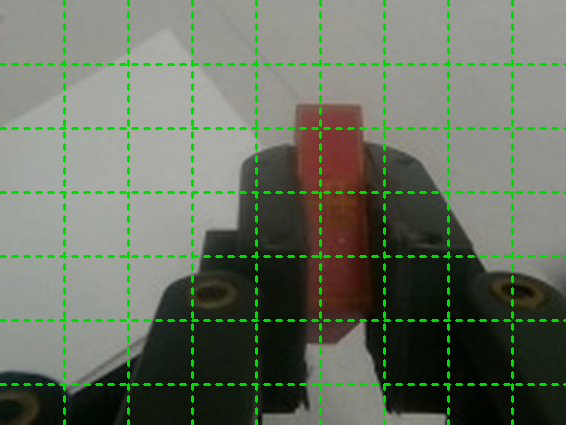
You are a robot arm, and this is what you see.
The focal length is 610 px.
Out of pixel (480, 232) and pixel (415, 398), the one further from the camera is pixel (480, 232).
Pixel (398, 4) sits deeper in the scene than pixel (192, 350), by 6.8 inches.
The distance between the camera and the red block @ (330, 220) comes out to 3.7 inches.
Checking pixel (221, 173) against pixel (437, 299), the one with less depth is pixel (437, 299).
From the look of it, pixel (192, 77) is 9.2 inches from the camera.
